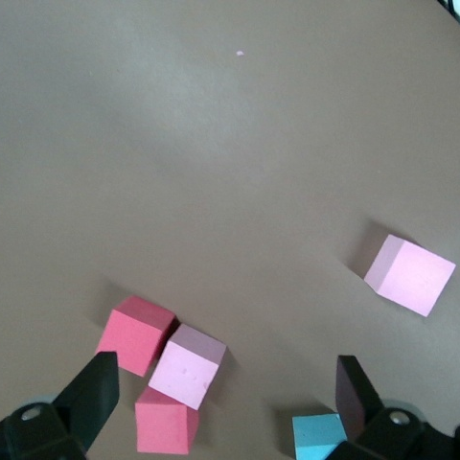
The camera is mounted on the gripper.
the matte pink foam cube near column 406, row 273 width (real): 7.6 centimeters
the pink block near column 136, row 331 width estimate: 6.5 centimeters
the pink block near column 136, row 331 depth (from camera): 41.0 centimeters
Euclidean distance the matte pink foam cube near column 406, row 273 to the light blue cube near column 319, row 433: 21.4 centimeters
